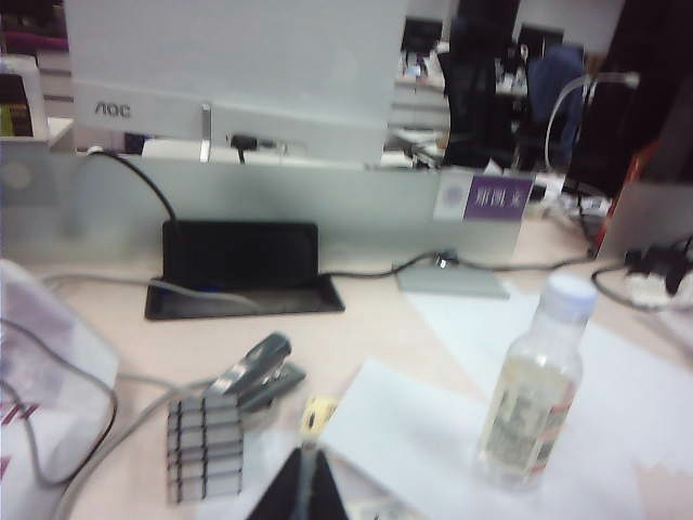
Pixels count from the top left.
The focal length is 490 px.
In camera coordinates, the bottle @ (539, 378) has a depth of 41.1 centimeters.
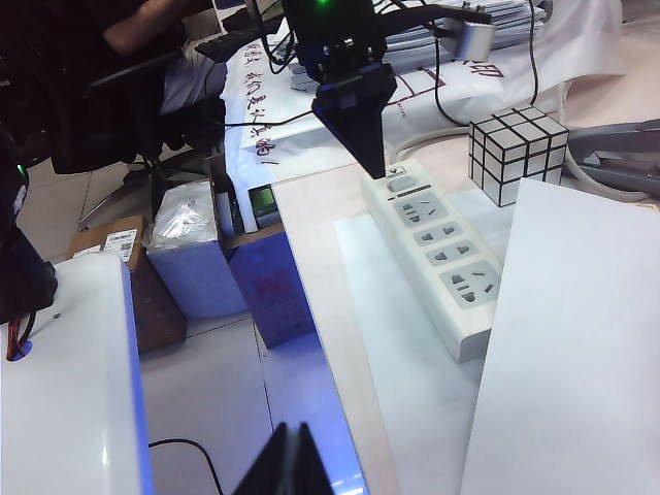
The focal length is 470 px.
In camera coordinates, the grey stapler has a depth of 38.4 centimeters.
